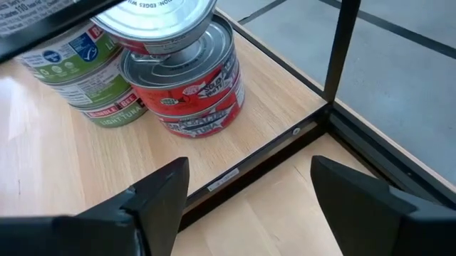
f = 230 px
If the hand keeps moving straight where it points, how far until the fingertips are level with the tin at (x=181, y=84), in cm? 5.9 cm
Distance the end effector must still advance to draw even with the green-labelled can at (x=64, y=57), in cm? 7.4 cm
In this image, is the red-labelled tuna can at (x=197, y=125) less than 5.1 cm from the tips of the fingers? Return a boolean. false
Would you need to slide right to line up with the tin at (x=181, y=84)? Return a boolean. false
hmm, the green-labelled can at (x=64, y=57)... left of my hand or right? left
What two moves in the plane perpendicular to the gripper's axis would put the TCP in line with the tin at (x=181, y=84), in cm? left by 4.0 cm; up by 2.9 cm
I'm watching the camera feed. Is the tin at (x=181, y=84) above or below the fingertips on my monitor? above
